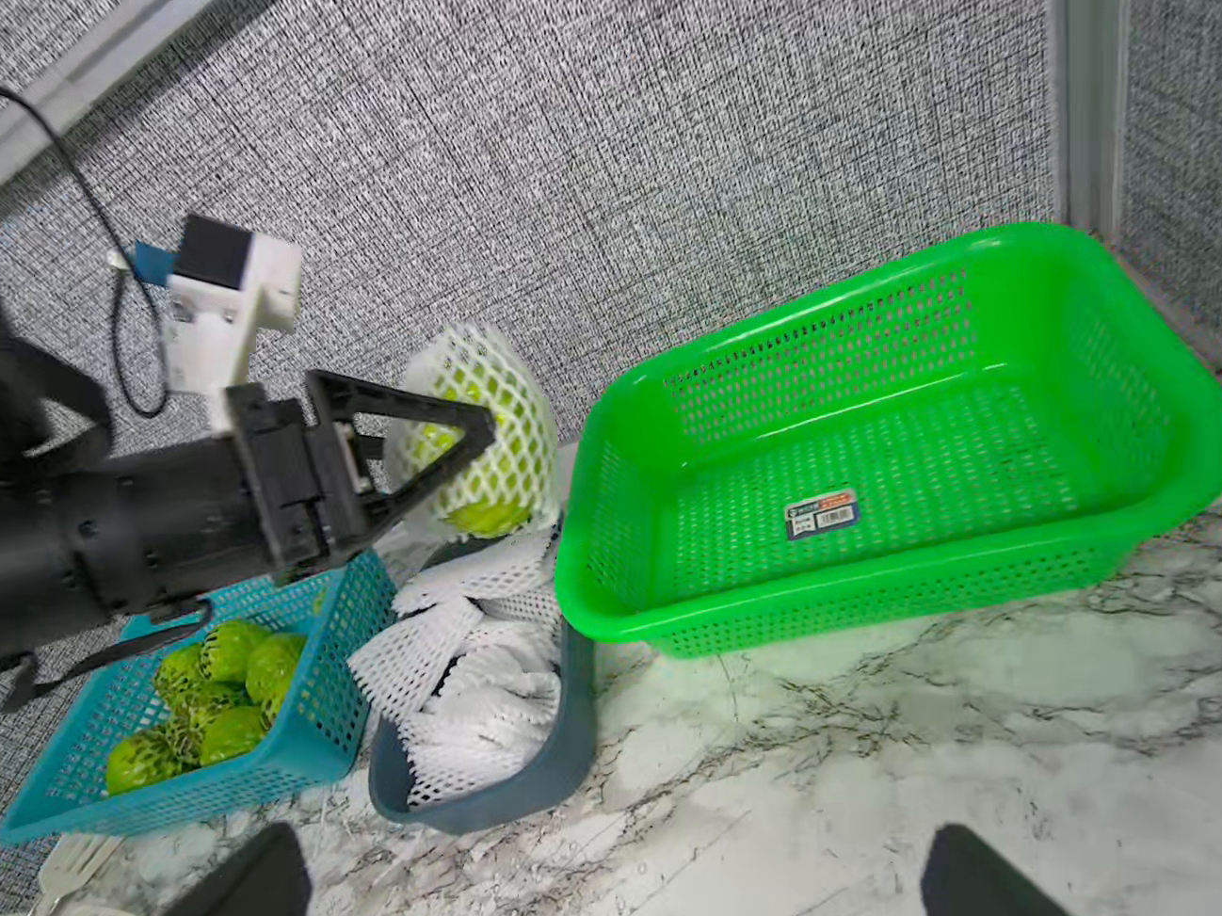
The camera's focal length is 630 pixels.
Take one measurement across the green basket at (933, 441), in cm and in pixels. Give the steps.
True size ≈ 23.6 cm
Edges: (851, 279), (919, 614)
Apparent size = sqrt((919 - 851)^2 + (614 - 279)^2) = 342 px
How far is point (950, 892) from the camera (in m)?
0.090
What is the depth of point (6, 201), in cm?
57.3
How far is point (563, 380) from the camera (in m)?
0.676
